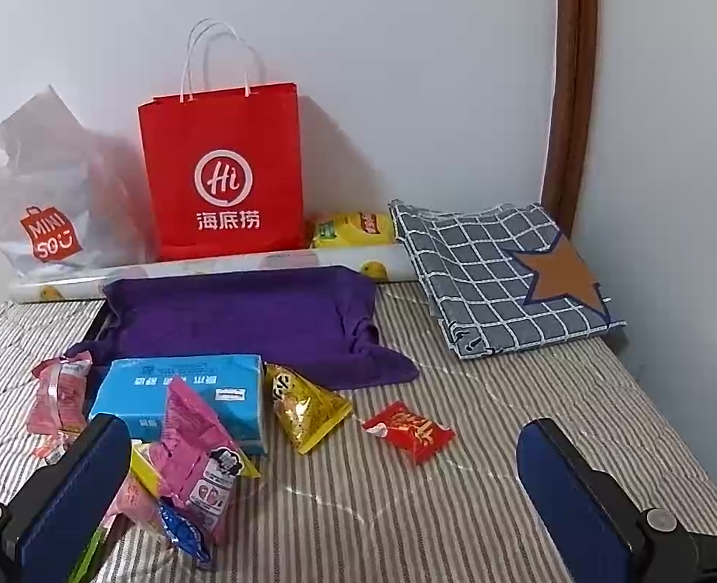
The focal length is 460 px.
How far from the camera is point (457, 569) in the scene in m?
0.290

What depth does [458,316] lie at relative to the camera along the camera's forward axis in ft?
1.731

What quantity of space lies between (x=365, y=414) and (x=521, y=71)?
61.4 cm

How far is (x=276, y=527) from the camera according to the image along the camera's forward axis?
319 millimetres

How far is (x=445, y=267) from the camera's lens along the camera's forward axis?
59.3cm

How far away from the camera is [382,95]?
0.677 metres

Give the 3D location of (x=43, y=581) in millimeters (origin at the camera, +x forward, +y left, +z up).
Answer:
(55, 56, -53)

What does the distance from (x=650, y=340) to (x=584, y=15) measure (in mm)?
522

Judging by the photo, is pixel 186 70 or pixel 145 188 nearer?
pixel 186 70

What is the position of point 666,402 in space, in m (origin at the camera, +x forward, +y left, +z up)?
(0.521, -0.437, -0.154)

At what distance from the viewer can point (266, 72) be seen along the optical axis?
63.0 centimetres

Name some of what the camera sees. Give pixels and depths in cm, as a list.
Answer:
- small red packet (408, 431): 38.4 cm
- yellow packet (307, 411): 39.8 cm

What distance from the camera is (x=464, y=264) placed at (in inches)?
24.96

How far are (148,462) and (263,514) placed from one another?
0.334 ft

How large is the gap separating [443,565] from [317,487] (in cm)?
12.4

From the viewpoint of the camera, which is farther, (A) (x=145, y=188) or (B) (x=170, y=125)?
(A) (x=145, y=188)

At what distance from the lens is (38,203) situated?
0.528 meters

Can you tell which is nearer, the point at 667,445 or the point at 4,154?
the point at 667,445
